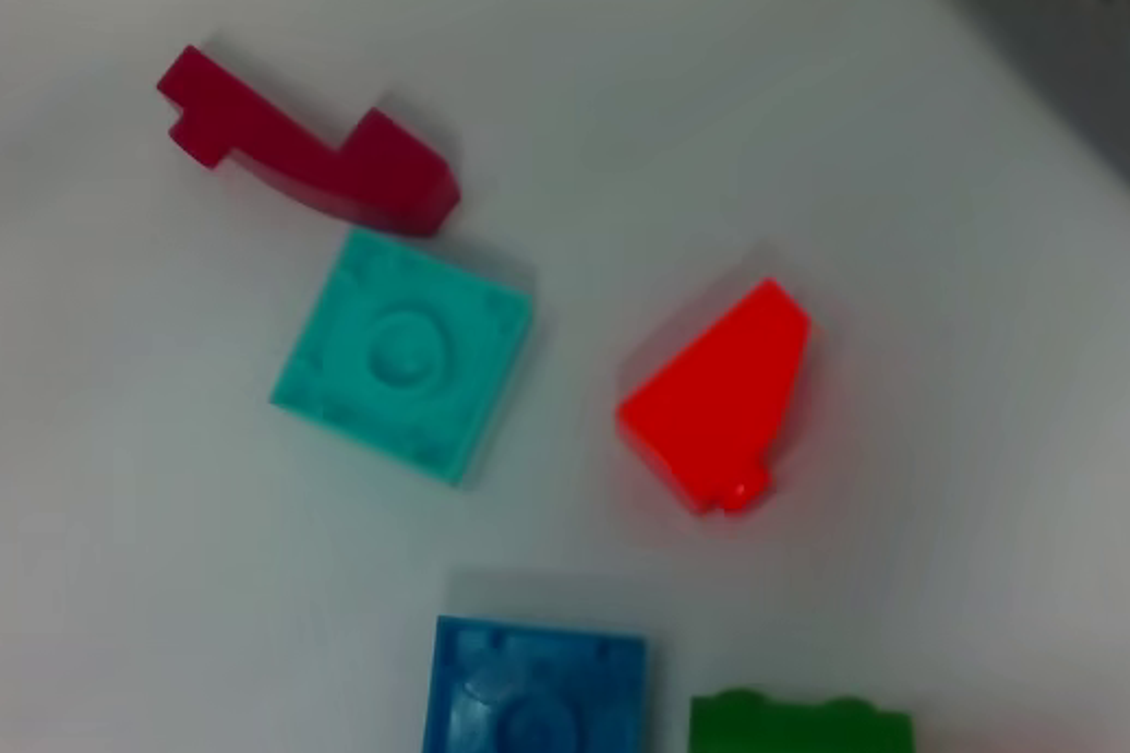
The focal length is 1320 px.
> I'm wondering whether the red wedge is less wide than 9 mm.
No.
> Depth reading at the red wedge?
197 mm.
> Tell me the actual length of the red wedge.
31 mm.
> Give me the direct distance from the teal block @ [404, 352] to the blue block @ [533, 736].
62 mm.
